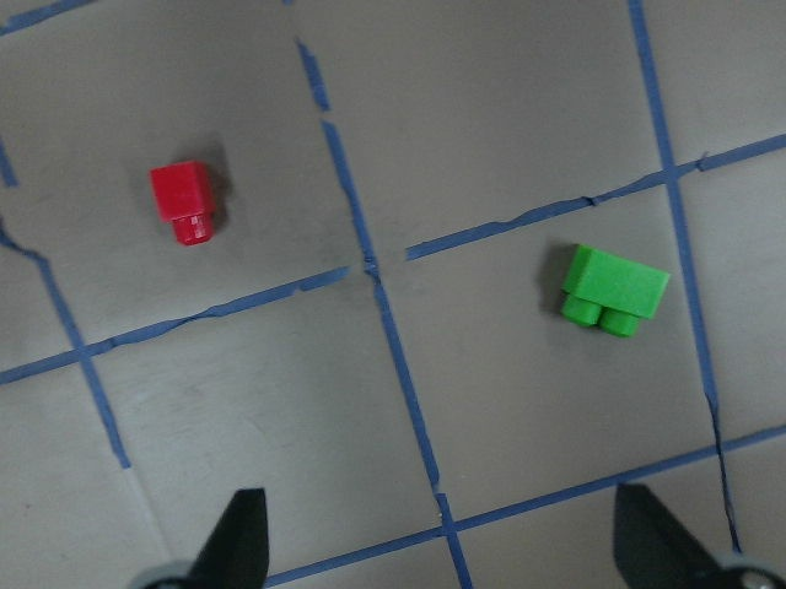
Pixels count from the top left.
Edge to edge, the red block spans 1.6 in.
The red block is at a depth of 15.7 in.
